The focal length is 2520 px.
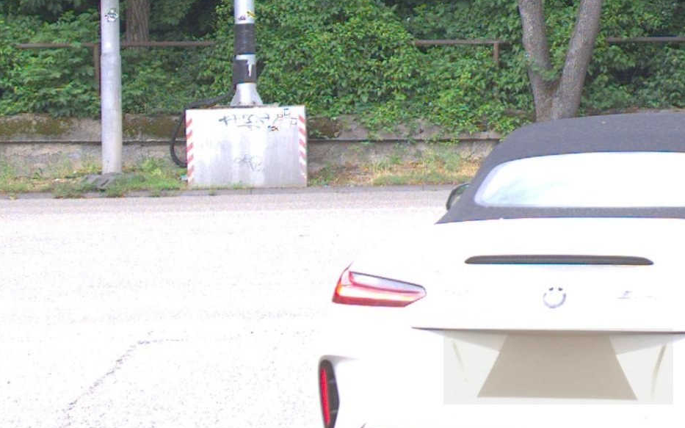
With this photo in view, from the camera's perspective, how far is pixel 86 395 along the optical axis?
38.3 ft

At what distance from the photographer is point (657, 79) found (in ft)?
105

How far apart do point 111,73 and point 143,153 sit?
5.57 ft

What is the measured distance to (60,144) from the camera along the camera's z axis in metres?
31.4

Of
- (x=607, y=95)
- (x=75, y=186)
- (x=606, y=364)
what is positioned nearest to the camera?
(x=606, y=364)

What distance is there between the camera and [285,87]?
31.6 metres

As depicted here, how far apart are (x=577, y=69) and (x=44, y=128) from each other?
21.8 ft

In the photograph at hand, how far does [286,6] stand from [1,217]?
21.9 feet

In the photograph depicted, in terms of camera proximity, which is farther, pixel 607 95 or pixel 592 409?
pixel 607 95

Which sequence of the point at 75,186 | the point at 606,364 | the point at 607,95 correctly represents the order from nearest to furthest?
the point at 606,364 < the point at 75,186 < the point at 607,95

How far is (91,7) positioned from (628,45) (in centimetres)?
749

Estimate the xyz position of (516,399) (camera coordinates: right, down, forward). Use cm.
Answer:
(51, 54, 740)

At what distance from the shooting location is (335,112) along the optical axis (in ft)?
103

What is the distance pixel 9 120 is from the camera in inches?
1238

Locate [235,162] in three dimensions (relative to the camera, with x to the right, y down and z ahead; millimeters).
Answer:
(-1268, -600, 29802)

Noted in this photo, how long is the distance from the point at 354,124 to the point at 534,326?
79.1 ft

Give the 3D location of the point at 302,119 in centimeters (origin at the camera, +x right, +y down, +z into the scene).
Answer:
(-47, -111, 2976)

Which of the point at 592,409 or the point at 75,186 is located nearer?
the point at 592,409

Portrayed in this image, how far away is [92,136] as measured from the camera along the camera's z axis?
103 feet

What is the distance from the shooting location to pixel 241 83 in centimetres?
3176

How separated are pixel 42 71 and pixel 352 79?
3.90 m

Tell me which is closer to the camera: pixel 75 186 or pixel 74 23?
pixel 75 186

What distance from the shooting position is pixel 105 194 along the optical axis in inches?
1164
